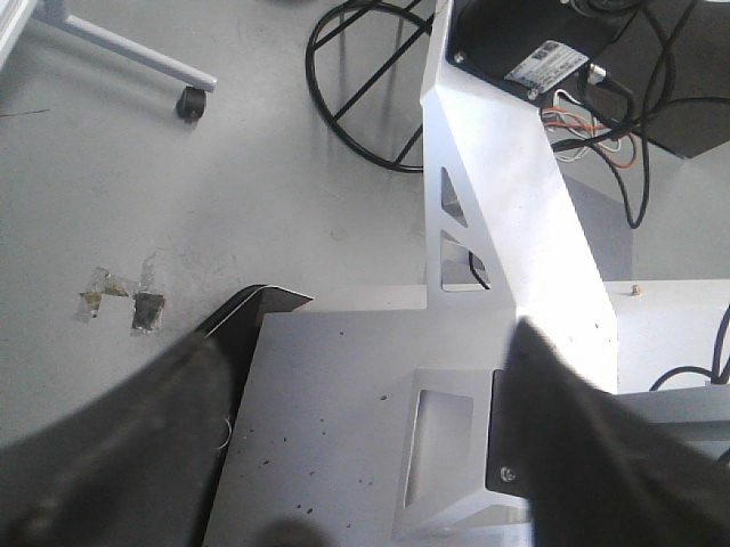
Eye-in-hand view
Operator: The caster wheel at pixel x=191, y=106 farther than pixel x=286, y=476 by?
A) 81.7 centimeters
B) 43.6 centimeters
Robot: B) 43.6 centimeters
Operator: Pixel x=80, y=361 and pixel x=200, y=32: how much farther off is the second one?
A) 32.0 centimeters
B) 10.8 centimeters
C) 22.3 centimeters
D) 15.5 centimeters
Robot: A) 32.0 centimeters
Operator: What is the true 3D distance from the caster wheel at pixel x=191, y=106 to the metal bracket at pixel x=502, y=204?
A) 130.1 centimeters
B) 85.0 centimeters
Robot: B) 85.0 centimeters
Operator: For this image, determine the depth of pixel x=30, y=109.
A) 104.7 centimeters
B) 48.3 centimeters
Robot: A) 104.7 centimeters
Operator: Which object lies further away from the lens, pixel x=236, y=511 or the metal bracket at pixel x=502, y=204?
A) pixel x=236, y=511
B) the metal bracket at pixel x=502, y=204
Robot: A) pixel x=236, y=511
